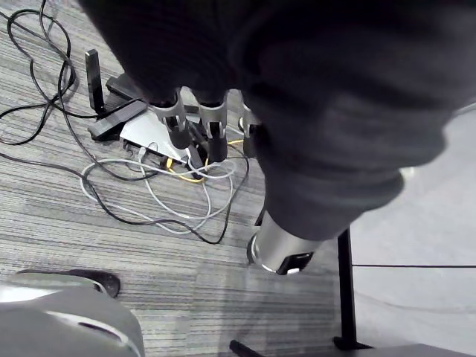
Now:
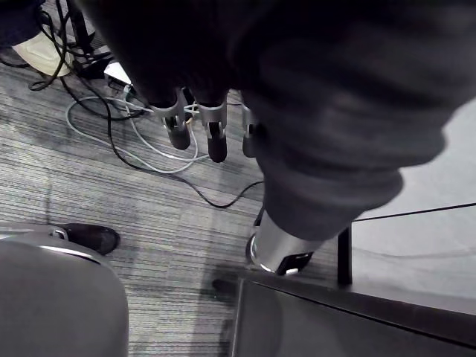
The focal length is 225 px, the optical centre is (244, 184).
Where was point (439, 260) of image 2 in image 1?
[438, 315]
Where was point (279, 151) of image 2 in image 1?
on the gripper
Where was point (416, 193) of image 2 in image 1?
[415, 248]
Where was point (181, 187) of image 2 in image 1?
[195, 247]
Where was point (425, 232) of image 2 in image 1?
[425, 286]
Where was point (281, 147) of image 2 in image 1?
on the gripper
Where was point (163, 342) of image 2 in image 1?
out of view
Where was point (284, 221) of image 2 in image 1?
on the gripper
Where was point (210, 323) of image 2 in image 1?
out of view
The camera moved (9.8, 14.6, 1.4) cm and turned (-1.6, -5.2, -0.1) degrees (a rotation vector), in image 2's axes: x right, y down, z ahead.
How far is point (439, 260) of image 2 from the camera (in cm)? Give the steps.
In image 1: (438, 315)
Lens distortion: small
Without the rotation = (438, 315) rotated by (1.6, 5.2, 0.1) degrees = (473, 318)
Parallax in y = 318 − 260 = 58 px
Pixels from centre = 318 − 184 = 134 px
Depth = (focal length × move down − pixels from centre × move ahead) / parallax = (225 × 14.6 − 134 × 1.4) / 58 = (3285 − 187.6) / 58 = 3097.4 / 58 = 53.4 cm
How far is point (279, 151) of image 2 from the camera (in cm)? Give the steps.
In image 1: it moves with the camera, so can't triangulate
Estimated depth ≈ 7.7 cm
